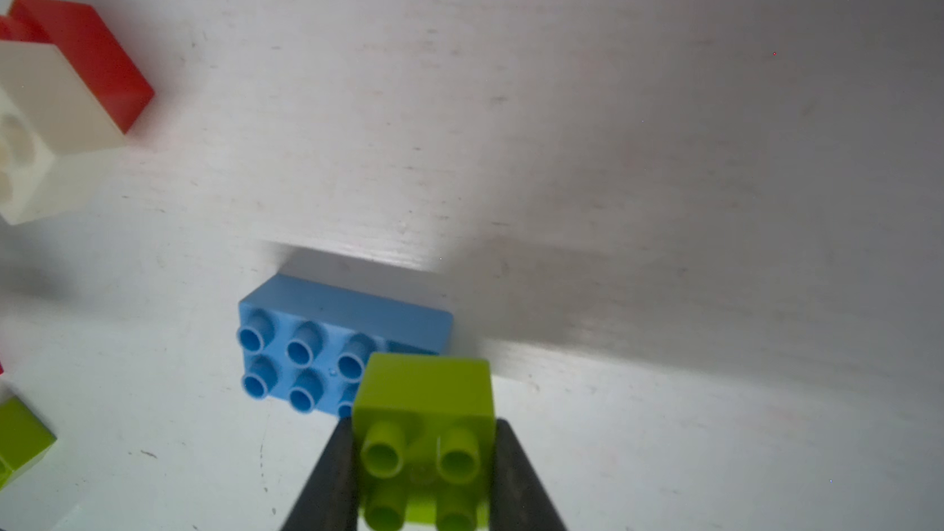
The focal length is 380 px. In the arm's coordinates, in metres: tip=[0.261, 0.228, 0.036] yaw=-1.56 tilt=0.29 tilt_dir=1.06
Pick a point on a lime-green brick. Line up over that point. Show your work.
Lime-green brick: pixel (424, 392)
Going straight down, the gripper lands at: (420, 441)
Error right in the image ≈ 0.001 m
Error up in the image ≈ 0.017 m
Image right, in the arm's axes = (cos(yaw), sin(yaw)) = (cos(-1.56), sin(-1.56)) = (0.011, -1.000)
Image up, in the arm's axes = (-sin(yaw), cos(yaw)) = (1.000, 0.011)
Move = error right × image right + error up × image up = 0.001 × (0.011, -1.000) + 0.017 × (1.000, 0.011) = (0.017, -0.001) m
Target = tip + move = (0.261, 0.228) + (0.017, -0.001) = (0.278, 0.227) m
Distance to move = √(0.017² + (-0.001)²) = 0.017 m
Lined up before the move (within 0.02 m)? 0.017 < 0.02, so yes
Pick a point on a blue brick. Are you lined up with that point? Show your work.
Blue brick: pixel (333, 316)
Going straight down, the gripper lands at: (420, 441)
Error right in the image ≈ -0.032 m
Error up in the image ≈ 0.018 m
Image right, in the arm's axes = (cos(yaw), sin(yaw)) = (cos(-1.56), sin(-1.56)) = (0.011, -1.000)
Image up, in the arm's axes = (-sin(yaw), cos(yaw)) = (1.000, 0.011)
Move = error right × image right + error up × image up = -0.032 × (0.011, -1.000) + 0.018 × (1.000, 0.011) = (0.018, 0.032) m
Target = tip + move = (0.261, 0.228) + (0.018, 0.032) = (0.279, 0.260) m
Distance to move = √(0.018² + 0.032²) = 0.037 m
Lined up (within 0.02 m)? 0.037 ≥ 0.02, so no
